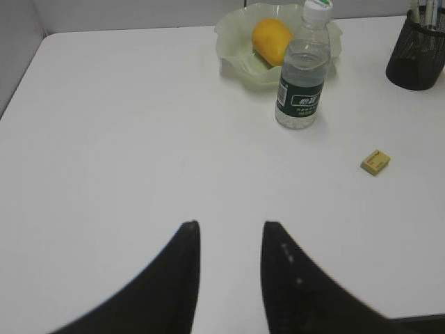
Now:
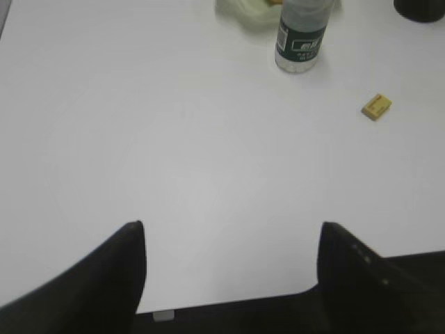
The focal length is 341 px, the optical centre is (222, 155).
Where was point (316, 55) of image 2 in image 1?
[315, 111]
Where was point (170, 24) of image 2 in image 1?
[176, 82]
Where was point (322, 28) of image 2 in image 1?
[320, 84]
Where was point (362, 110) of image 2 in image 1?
[361, 165]
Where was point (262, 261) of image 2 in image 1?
[260, 316]
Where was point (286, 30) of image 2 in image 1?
[286, 85]
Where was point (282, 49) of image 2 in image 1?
[282, 105]
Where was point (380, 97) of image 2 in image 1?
[379, 153]
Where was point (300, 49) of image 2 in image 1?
[299, 104]
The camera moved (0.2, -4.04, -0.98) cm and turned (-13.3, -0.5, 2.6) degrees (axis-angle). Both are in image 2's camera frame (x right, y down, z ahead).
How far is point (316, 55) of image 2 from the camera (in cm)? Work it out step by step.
Match in image 1: (315, 111)
Lens distortion: small
Corrected for the turn = (315, 111) rotated by (13.3, 0.5, -2.6) degrees = (320, 22)
Parallax in y = 22 - 55 = -33 px
Pixels from centre = 22 - 155 = -133 px
Depth = (focal length * move down - pixels from centre * move ahead) / parallax = (341 * (-4.04) - (-133) * (-0.98)) / (-33) = (-1377.64 - 130.34) / (-33) = -1507.98 / (-33) = 45.7 cm
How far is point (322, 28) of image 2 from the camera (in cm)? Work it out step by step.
Match in image 1: (320, 84)
Lens distortion: small
Corrected for the turn = (320, 84) rotated by (13.3, 0.5, -2.6) degrees = (326, -10)
Parallax in y = -10 - 28 = -38 px
Pixels from centre = -10 - 155 = -165 px
Depth = (focal length * move down - pixels from centre * move ahead) / parallax = (341 * (-4.04) - (-165) * (-0.98)) / (-38) = (-1377.64 - 161.7) / (-38) = -1539.34 / (-38) = 40.5 cm
